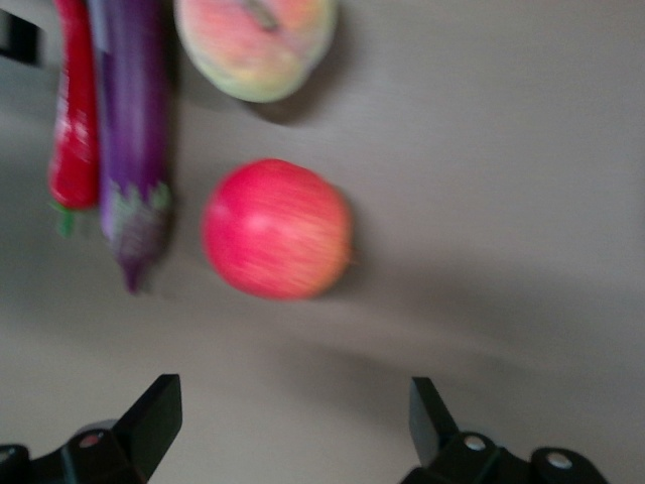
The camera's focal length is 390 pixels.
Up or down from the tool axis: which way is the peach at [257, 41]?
Go up.
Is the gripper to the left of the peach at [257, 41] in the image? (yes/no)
no
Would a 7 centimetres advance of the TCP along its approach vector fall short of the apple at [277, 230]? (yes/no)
no
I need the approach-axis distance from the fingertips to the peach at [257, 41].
Something like 3.6 centimetres.
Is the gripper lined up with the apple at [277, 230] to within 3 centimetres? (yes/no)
no
